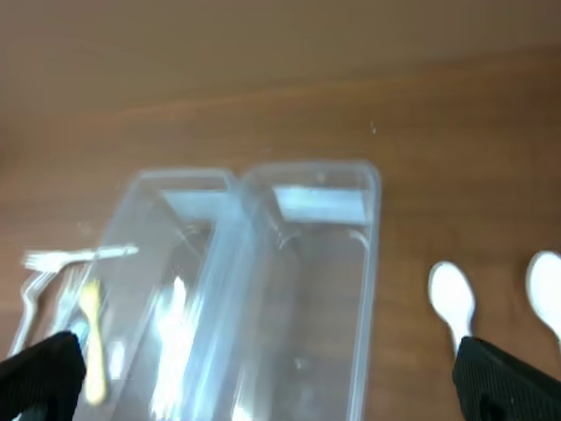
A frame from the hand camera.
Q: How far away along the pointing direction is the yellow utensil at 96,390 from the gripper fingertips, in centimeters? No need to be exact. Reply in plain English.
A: Projected onto the approach axis, the distance from the fingertips to the yellow utensil at 96,390 comes to 22 centimeters.
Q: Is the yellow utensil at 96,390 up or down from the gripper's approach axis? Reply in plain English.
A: For pointing at the yellow utensil at 96,390, the required vertical shift in the gripper's frame is down.
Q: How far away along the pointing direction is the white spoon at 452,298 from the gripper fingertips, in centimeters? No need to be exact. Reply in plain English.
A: Projected onto the approach axis, the distance from the fingertips to the white spoon at 452,298 comes to 21 centimeters.
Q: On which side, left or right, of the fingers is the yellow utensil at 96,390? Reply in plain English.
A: The yellow utensil at 96,390 lies to the gripper's left.
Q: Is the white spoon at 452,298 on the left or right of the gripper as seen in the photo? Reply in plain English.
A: The lateral correction needed for the white spoon at 452,298 is to the right.
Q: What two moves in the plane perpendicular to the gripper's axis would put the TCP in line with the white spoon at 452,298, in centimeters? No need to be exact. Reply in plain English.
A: In the gripper frame, pointing the fingers straight at the white spoon at 452,298 calls for a shift of 16 centimeters right and 14 centimeters down.
